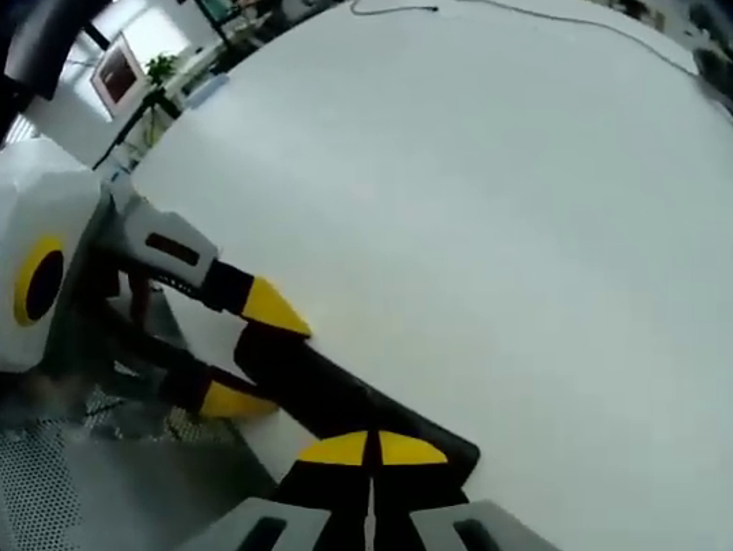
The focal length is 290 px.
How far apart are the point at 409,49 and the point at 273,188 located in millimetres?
265

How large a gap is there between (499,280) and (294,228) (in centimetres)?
14.4

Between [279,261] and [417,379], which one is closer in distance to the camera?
[417,379]

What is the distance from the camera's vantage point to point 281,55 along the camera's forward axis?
0.449 meters

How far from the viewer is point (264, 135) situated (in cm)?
28.9

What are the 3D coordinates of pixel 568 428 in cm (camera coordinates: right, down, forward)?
(10.0, 7.3, 10.0)

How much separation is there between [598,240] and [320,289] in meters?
0.177

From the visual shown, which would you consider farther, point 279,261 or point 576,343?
point 279,261

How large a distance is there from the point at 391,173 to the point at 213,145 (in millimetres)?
296

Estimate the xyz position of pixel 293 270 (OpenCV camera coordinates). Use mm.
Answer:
(-49, -3, 190)

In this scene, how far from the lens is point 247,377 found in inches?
6.29

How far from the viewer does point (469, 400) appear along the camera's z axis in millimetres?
124

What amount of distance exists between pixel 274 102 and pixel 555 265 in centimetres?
37.6

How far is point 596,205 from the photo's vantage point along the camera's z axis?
139mm

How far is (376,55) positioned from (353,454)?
16.58 inches

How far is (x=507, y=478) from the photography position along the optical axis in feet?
0.330

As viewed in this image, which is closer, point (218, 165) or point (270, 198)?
point (270, 198)

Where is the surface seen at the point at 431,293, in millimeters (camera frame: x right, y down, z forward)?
(35, 10, 154)

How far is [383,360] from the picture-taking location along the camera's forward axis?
0.147 m

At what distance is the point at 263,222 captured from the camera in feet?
0.727

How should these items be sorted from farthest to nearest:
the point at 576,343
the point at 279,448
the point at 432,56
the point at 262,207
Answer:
the point at 432,56
the point at 262,207
the point at 279,448
the point at 576,343

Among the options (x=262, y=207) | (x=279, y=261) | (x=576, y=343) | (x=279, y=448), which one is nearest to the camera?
(x=576, y=343)

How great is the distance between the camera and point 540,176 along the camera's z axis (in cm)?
16.0
